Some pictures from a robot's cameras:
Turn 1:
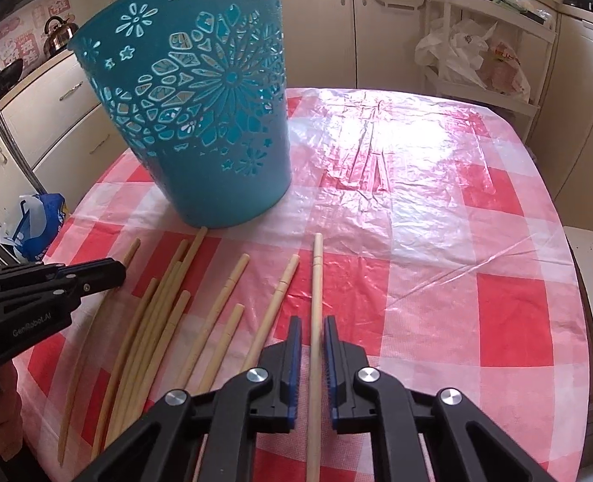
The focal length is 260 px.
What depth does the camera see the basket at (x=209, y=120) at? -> 11.4 cm
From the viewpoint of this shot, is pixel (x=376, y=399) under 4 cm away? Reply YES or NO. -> NO
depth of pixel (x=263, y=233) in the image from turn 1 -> 17.1 cm
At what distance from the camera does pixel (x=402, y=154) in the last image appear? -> 20.2 cm
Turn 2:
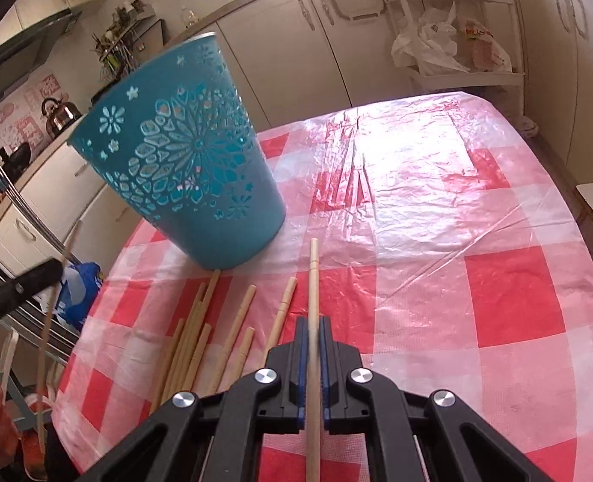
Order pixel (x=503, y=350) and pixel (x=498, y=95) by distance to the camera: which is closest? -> Pixel (x=503, y=350)
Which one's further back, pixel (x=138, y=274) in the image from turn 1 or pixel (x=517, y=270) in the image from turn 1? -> Pixel (x=138, y=274) in the image from turn 1
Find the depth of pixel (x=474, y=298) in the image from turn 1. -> 12.0 cm
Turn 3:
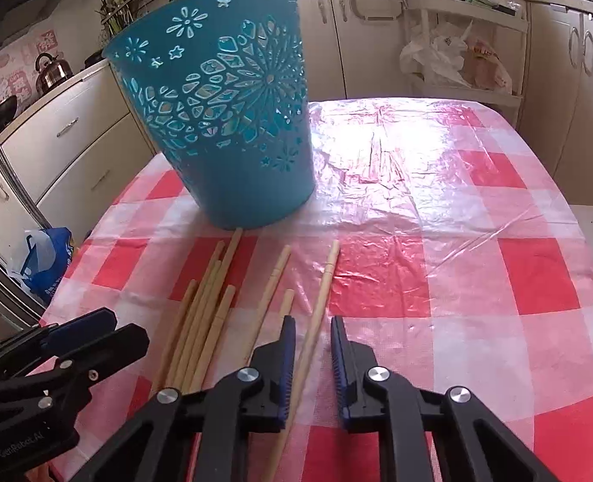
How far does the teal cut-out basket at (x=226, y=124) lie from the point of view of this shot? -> 12.7 cm
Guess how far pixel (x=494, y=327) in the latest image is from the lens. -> 10.2 cm
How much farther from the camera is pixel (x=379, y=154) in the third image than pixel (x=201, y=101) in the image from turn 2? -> 9.5 cm
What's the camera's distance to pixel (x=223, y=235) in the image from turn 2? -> 18.4 cm
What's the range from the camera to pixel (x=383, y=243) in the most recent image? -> 15.7 cm
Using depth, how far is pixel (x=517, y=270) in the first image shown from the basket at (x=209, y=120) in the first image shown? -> 19.7 cm
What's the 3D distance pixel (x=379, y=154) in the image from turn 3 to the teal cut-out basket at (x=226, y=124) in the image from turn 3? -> 14.8 cm
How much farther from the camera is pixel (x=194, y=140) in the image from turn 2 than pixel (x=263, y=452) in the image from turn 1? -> 4.4 cm
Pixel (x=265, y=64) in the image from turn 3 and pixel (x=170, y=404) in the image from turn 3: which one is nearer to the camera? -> Pixel (x=170, y=404) in the image from turn 3
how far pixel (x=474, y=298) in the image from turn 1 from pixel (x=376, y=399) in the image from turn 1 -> 9.6 cm
